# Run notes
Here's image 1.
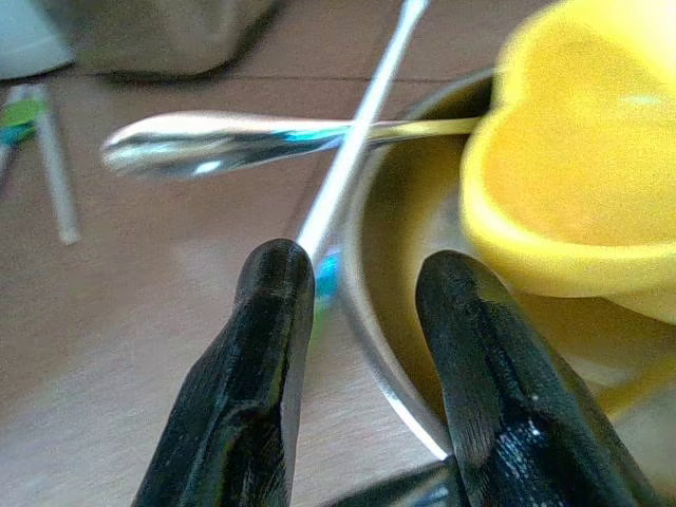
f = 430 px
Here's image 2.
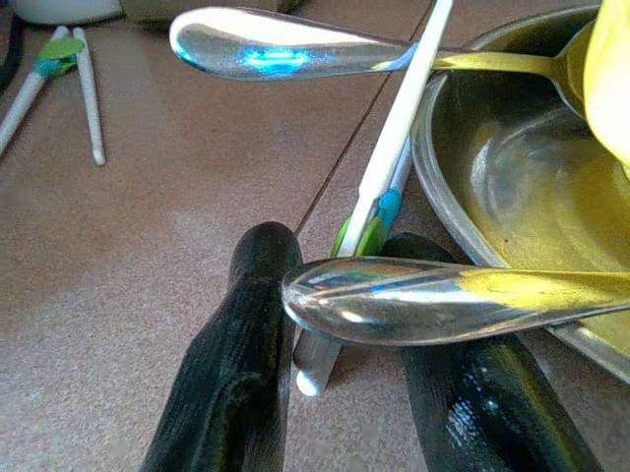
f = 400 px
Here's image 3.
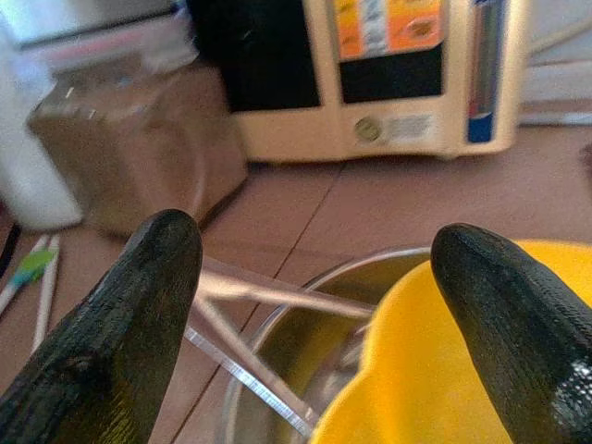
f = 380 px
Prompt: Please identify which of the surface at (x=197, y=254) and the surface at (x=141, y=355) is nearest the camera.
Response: surface at (x=141, y=355)

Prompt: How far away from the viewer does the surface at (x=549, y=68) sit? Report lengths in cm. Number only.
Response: 35.6

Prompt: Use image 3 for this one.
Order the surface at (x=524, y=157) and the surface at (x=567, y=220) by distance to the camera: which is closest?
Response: surface at (x=567, y=220)

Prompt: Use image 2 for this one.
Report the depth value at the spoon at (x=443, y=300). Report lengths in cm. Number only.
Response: 6.5

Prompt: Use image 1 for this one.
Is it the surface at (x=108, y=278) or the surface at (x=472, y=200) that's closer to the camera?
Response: surface at (x=472, y=200)

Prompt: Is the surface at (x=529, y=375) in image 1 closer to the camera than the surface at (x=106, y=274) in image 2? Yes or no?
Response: Yes

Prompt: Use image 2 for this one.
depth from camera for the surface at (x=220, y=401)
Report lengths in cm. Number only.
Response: 5.5

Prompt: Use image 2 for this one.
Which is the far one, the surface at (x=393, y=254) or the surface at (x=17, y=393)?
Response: surface at (x=17, y=393)

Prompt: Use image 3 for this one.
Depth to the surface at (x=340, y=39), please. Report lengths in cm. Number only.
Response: 25.3

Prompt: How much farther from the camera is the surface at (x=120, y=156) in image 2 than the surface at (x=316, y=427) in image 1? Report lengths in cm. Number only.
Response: 5.4

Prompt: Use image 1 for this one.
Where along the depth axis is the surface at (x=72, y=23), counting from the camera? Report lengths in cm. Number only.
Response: 23.0

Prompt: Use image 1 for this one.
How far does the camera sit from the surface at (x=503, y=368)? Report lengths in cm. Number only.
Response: 6.3

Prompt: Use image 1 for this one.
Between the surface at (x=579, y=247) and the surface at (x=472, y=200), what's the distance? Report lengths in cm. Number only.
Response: 2.3

